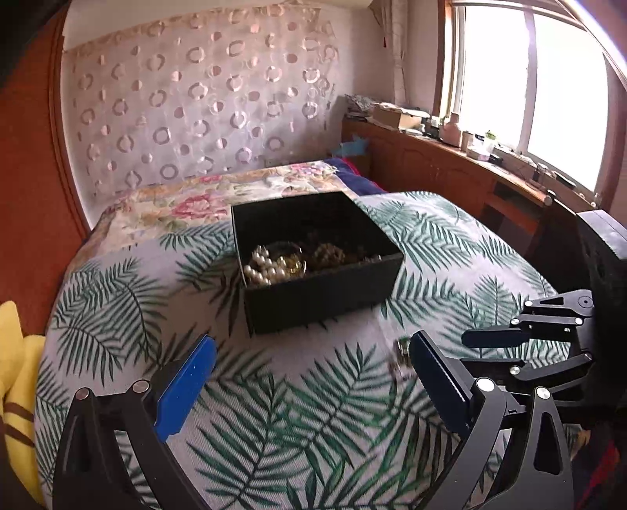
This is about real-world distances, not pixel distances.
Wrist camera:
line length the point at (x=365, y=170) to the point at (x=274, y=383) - 193.0 cm
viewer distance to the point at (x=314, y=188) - 112.6 cm
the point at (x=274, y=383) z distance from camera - 15.8 cm
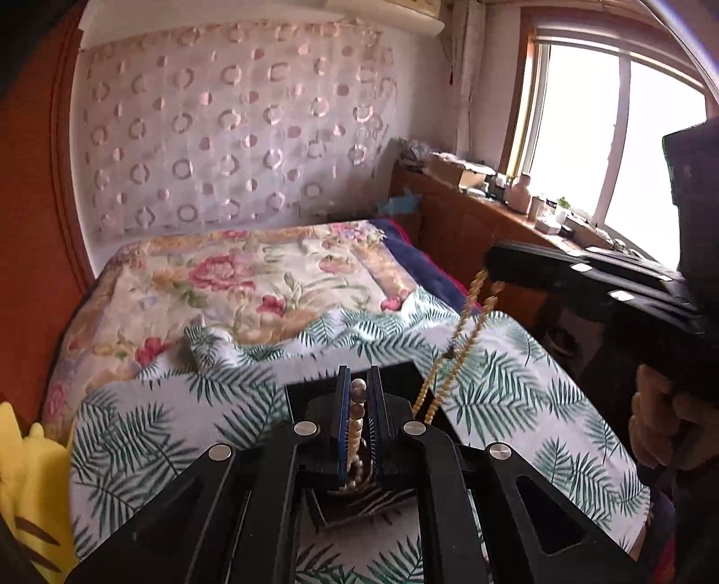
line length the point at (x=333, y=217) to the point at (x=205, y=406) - 199.2 cm
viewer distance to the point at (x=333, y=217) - 207.4 cm
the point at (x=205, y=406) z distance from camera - 24.9 cm
